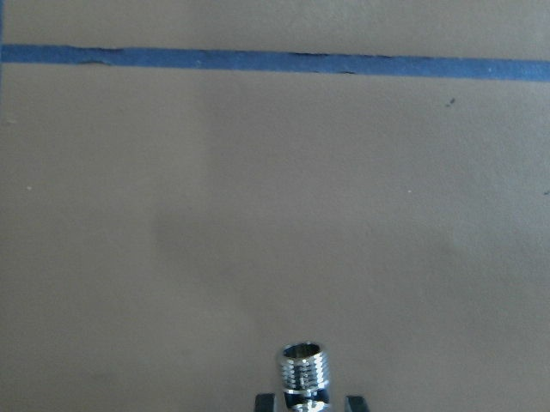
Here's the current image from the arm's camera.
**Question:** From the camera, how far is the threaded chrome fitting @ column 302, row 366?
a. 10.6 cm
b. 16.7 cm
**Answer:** b.

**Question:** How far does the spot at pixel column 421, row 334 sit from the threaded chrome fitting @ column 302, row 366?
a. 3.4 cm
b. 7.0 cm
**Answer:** b.

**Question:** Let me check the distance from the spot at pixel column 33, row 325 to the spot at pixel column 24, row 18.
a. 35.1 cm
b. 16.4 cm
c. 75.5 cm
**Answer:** b.

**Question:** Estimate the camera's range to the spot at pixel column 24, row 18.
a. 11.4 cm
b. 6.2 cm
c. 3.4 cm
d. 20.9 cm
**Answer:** d.

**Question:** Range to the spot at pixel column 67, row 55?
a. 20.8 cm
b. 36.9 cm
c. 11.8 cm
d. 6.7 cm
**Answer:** a.

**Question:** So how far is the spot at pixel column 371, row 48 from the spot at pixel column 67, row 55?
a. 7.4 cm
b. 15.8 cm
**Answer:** b.

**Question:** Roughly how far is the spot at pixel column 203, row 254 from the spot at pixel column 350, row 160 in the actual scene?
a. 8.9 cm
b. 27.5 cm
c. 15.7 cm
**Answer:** a.

